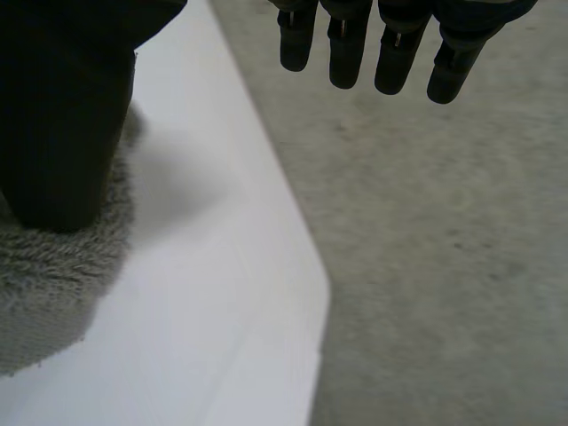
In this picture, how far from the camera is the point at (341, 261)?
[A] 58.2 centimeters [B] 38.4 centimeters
A
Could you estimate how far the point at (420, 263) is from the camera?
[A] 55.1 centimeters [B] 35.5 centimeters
A
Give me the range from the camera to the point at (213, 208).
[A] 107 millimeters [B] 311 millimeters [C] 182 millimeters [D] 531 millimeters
B
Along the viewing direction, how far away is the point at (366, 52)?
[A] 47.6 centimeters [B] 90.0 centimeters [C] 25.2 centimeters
A
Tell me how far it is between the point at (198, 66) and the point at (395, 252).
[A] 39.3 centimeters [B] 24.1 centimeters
A
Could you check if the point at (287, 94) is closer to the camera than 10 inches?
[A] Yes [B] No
B
